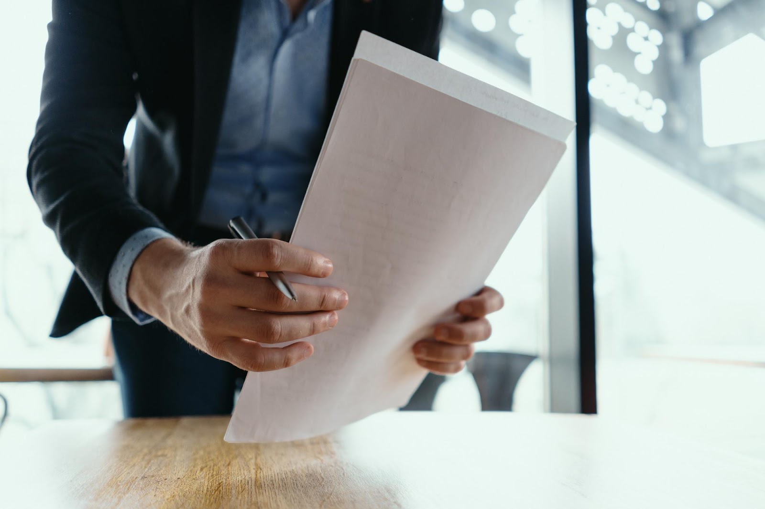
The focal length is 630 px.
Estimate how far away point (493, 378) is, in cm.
144.2
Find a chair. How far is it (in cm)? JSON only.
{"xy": [486, 379], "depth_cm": 143.7}
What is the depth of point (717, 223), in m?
1.21
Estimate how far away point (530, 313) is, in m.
1.52
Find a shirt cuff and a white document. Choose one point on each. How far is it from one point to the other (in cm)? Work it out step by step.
Shirt cuff: at (125, 268), depth ≈ 51.7 cm
White document: at (399, 231), depth ≈ 45.5 cm
Offset across the image ≈ 22.5 cm
Depth offset = 51.7 - 45.5 = 6.2 cm
Straight-line distance = sqrt(offset across the image^2 + depth offset^2) = sqrt(22.5^2 + 6.2^2) = 23.3 cm
